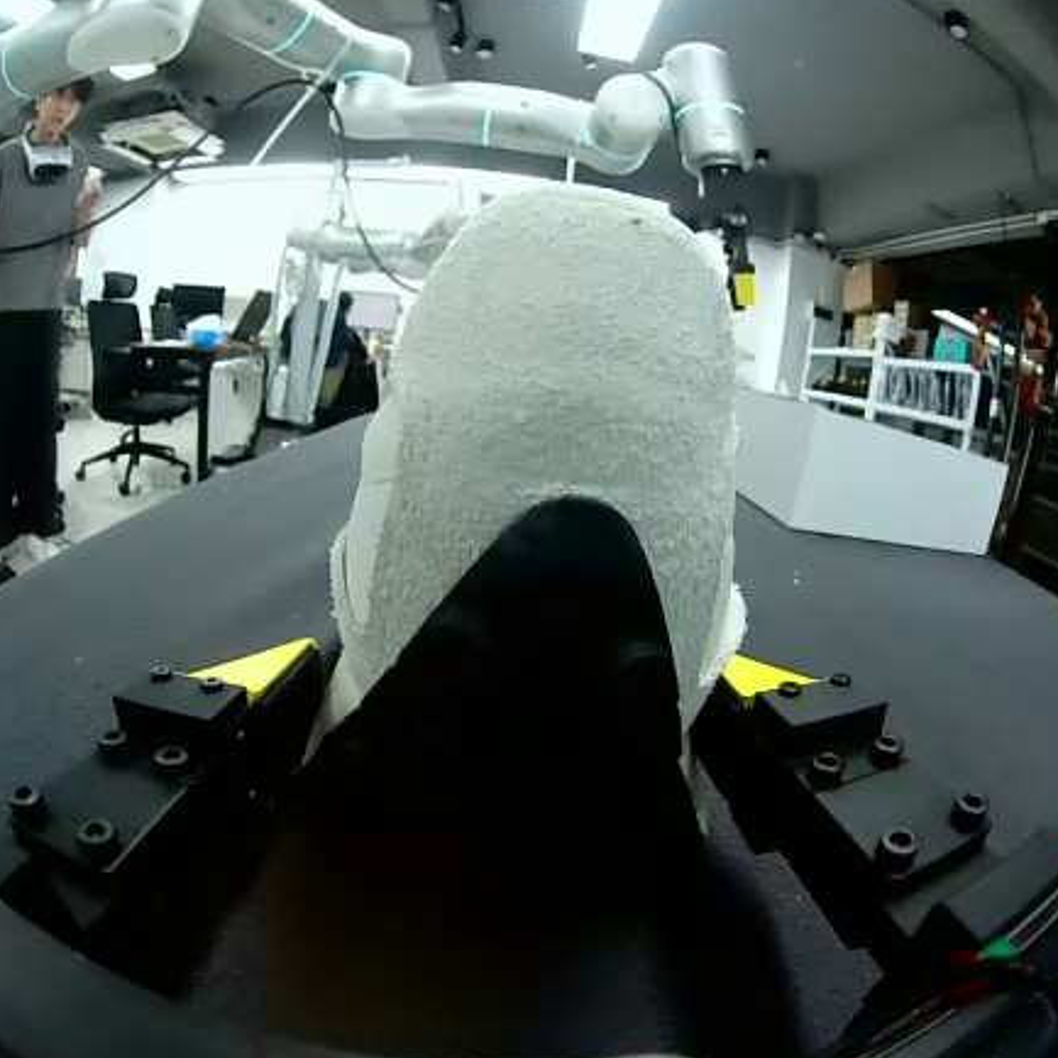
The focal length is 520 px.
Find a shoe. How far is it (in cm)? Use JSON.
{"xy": [563, 384], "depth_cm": 6.8}
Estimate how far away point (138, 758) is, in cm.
5.3
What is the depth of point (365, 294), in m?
4.27
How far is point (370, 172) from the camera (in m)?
4.22
